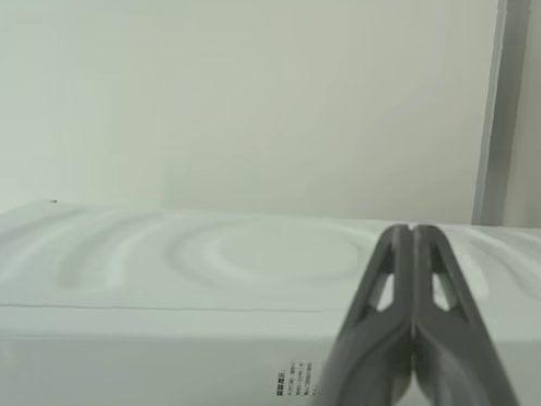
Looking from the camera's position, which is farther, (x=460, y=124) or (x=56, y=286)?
(x=460, y=124)

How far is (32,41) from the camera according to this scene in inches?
40.12

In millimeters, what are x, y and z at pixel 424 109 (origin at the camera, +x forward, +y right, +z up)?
(1015, 297, 185)

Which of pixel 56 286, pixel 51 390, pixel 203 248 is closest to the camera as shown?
pixel 51 390

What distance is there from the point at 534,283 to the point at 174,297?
37.6 cm

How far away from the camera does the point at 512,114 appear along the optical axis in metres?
1.03

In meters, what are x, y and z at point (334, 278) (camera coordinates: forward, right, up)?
(0.550, 0.066, -0.077)

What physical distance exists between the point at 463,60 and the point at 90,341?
0.86 metres

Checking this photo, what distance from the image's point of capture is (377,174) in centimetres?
104.0

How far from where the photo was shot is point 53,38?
3.335 feet

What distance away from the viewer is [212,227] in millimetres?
737

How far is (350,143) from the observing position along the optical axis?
103.2 cm

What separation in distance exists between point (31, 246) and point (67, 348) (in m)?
0.23

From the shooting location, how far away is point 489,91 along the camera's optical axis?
39.51 inches

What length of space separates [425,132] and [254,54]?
0.35m

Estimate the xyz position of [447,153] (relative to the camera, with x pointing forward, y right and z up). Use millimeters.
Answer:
(1029, 350, 103)

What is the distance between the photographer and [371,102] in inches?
40.06

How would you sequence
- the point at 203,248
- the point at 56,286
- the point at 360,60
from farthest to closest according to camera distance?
1. the point at 360,60
2. the point at 203,248
3. the point at 56,286

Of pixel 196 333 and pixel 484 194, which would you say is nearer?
pixel 196 333

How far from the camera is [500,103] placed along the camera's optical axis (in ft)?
3.55

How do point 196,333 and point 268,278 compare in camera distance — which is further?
point 268,278

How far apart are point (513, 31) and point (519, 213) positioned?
39.5 cm

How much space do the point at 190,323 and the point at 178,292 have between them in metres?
0.06
